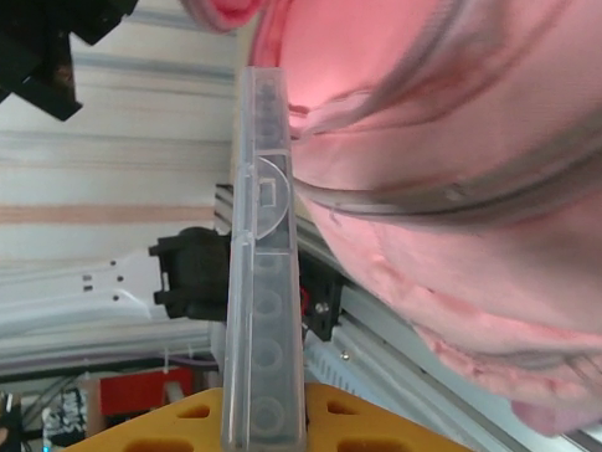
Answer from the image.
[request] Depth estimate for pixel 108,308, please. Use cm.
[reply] about 43.4 centimeters
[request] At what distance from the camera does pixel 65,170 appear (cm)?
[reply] about 71.3 centimeters
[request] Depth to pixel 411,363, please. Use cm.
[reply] about 37.1 centimeters
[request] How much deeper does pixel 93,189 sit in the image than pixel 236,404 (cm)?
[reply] about 67.2 centimeters
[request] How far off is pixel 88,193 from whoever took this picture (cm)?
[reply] about 73.5 centimeters
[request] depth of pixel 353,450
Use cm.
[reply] about 7.1 centimeters
